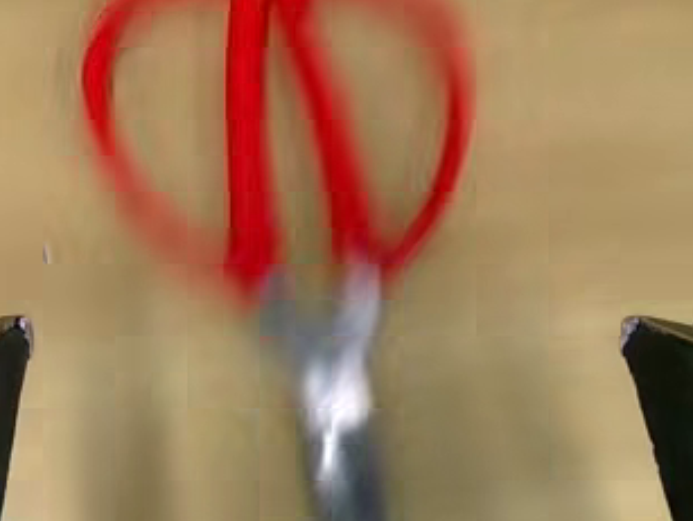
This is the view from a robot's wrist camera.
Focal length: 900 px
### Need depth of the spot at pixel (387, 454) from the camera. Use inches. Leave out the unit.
6.9

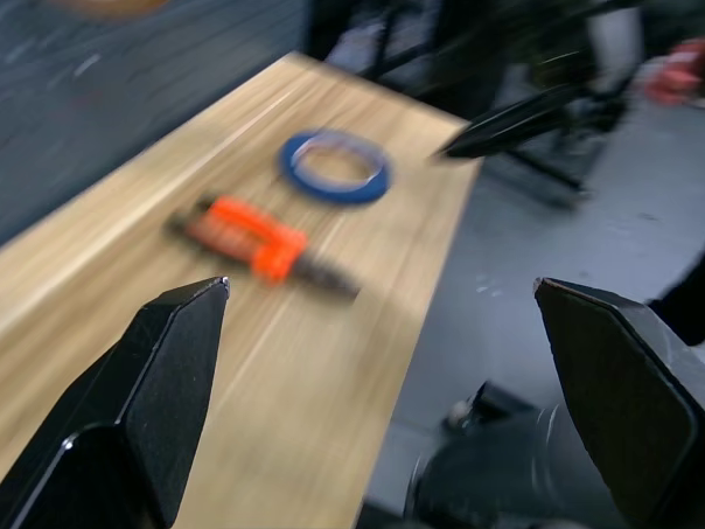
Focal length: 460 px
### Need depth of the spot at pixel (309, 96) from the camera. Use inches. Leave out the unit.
22.1

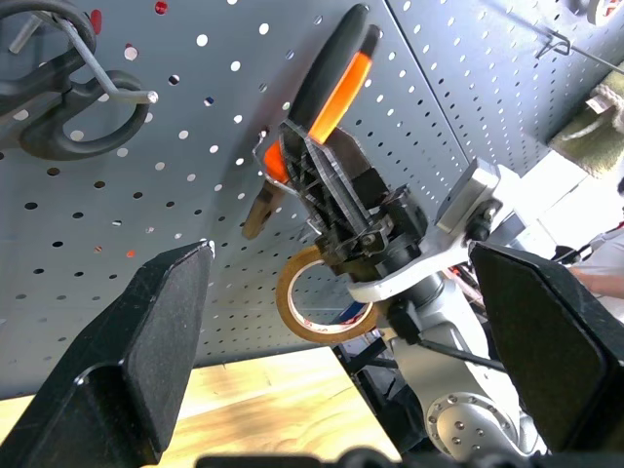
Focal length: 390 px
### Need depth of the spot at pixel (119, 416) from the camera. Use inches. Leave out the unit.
2.5

